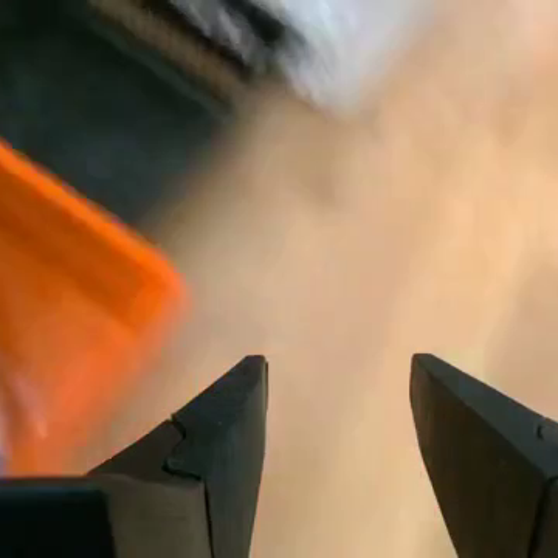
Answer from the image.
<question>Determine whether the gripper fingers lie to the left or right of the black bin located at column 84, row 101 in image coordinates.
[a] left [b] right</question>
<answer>[b] right</answer>
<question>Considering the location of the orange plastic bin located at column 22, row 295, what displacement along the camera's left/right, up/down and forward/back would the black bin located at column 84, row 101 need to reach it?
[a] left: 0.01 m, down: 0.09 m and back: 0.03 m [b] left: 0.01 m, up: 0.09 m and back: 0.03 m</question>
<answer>[a] left: 0.01 m, down: 0.09 m and back: 0.03 m</answer>
